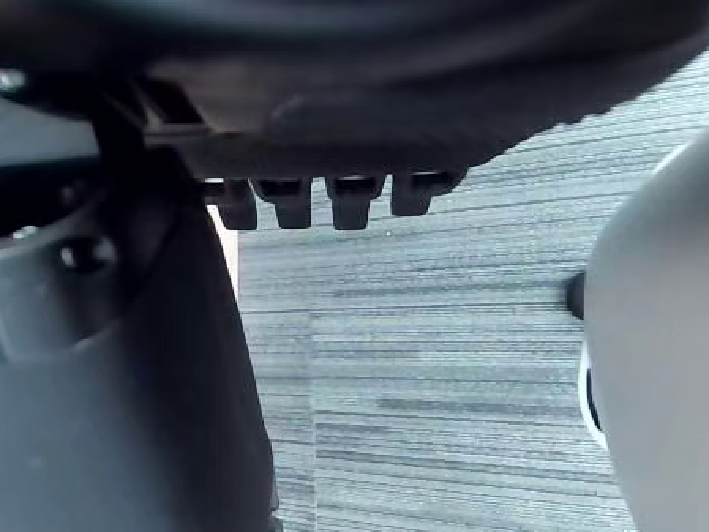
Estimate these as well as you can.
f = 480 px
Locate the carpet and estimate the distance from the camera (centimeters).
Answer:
453,371, 59 cm
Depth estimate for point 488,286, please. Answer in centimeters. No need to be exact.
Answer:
The camera is 59 cm from point 488,286.
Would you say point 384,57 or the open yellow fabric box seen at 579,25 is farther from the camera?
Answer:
I can't tell, because I don't see any open yellow fabric box.
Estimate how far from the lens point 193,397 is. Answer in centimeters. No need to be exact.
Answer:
That's 6 cm.
